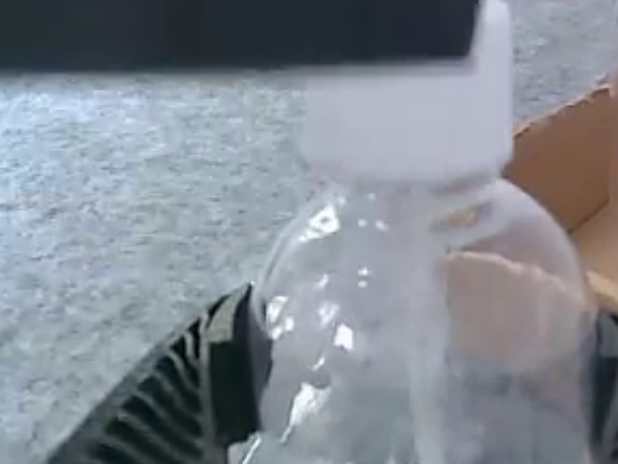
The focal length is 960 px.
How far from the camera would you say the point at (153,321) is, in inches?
13.2
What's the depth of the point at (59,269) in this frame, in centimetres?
36.7
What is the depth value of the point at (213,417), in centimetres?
10.8
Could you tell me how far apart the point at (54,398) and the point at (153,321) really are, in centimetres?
3.7
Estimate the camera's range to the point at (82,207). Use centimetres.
39.5
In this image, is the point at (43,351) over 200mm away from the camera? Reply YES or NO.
YES.
